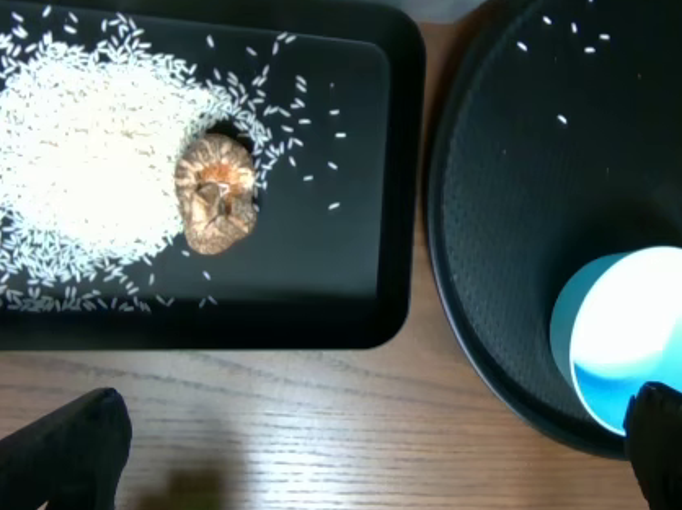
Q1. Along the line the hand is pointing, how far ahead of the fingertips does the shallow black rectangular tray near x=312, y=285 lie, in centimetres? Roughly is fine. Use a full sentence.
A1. Looking down the gripper's axis, the fingertips are behind the shallow black rectangular tray near x=312, y=285 by 20 centimetres.

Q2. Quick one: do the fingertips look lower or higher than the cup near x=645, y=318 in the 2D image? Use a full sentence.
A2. The fingertips are lower in the 2D image.

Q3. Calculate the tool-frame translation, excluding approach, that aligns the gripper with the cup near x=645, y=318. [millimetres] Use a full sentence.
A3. The alignment correction needed for the cup near x=645, y=318 in the gripper frame is 183 millimetres to the right and 143 millimetres down.

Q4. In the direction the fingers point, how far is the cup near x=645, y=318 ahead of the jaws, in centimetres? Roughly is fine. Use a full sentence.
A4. Along the gripper's pointing direction, the cup near x=645, y=318 lies ahead of the fingertips by 23 centimetres.

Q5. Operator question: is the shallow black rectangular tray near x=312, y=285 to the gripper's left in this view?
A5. yes

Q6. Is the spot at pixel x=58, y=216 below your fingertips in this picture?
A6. No.

